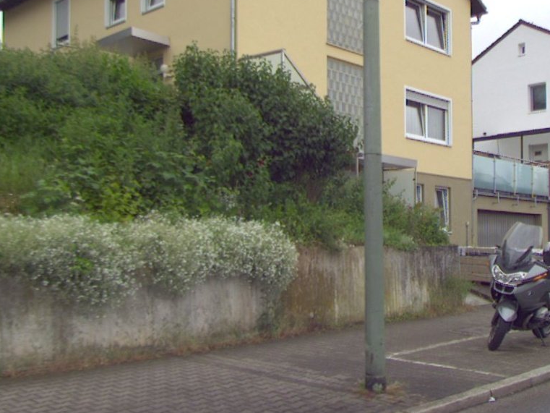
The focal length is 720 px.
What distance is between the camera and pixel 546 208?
27.0 metres

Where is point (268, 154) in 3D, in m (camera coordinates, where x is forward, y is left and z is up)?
(10.67, 0.08, 0.74)

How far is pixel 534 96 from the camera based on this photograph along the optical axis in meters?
35.0

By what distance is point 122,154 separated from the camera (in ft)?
32.3

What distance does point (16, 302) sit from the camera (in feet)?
24.5

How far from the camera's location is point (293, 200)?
11.5m

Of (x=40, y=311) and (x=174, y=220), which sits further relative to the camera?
(x=174, y=220)

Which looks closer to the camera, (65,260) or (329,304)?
(65,260)

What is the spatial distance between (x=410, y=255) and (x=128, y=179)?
535 cm

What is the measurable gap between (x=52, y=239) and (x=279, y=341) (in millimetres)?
3184

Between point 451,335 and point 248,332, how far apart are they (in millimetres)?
2792

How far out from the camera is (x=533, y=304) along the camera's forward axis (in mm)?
8750

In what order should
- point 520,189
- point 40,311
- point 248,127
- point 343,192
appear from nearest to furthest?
point 40,311 → point 248,127 → point 343,192 → point 520,189

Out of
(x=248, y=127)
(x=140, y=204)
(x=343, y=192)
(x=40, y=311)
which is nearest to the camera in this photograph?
(x=40, y=311)

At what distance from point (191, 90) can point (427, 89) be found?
11824mm

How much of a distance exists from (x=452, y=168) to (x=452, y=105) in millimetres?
1923

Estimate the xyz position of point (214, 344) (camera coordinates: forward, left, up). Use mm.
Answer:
(8901, 743, -1647)

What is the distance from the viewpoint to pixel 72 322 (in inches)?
310

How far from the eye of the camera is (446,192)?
22.4 m

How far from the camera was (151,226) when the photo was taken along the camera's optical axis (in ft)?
28.4

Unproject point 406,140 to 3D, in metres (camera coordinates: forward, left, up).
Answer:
(20.56, -3.81, 1.83)

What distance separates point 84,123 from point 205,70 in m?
2.65

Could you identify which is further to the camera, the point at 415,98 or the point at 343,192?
the point at 415,98
